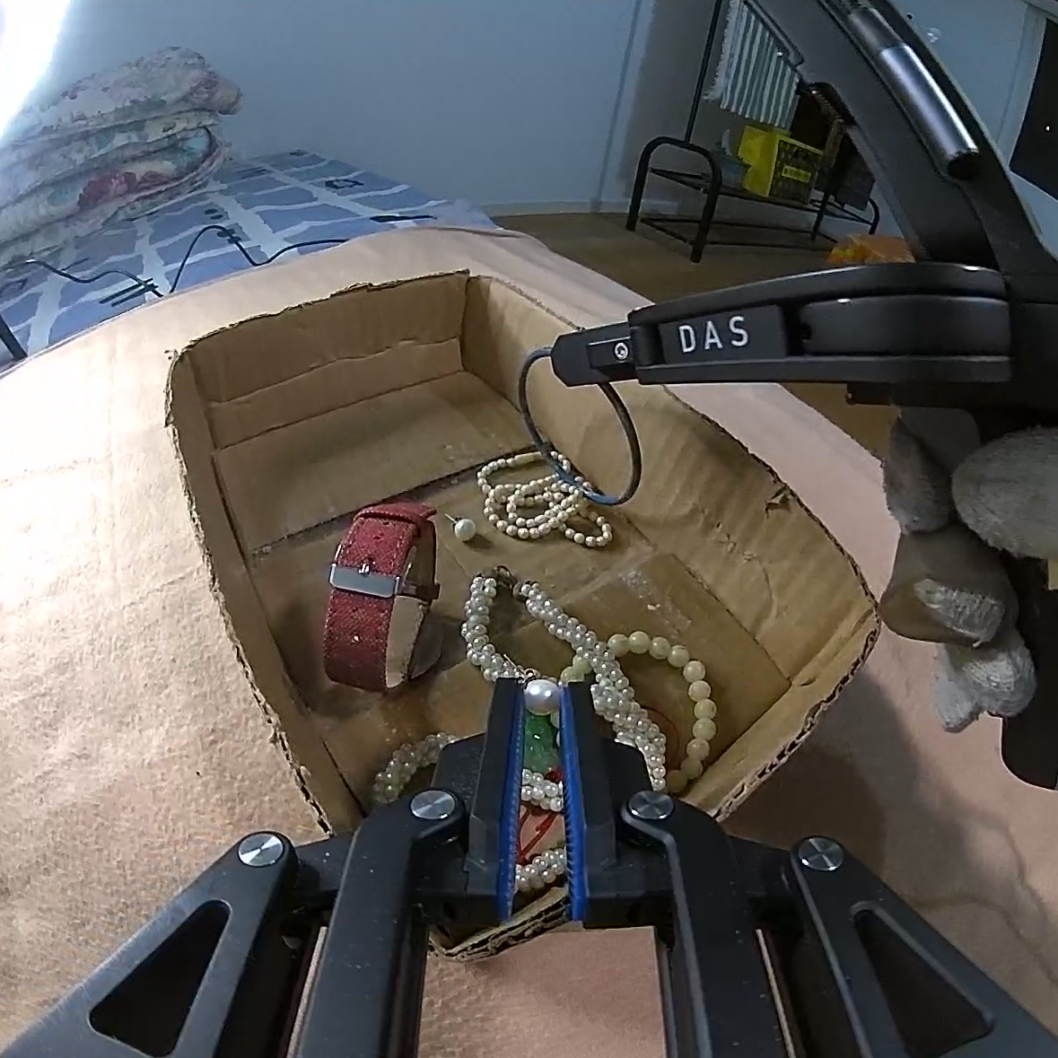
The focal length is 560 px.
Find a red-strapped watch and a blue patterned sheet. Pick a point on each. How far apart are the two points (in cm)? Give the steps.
Red-strapped watch: at (380, 643), depth ≈ 14.0 cm
Blue patterned sheet: at (290, 198), depth ≈ 66.8 cm
Gap across the image ≈ 67.5 cm
Depth gap = 66.8 − 14.0 = 52.8 cm
Total distance = √(gap across the image² + depth gap²) = √(67.5² + 52.8²) = 85.7 cm
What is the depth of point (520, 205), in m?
1.67
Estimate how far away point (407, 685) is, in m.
0.18
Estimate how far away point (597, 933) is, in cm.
13.8
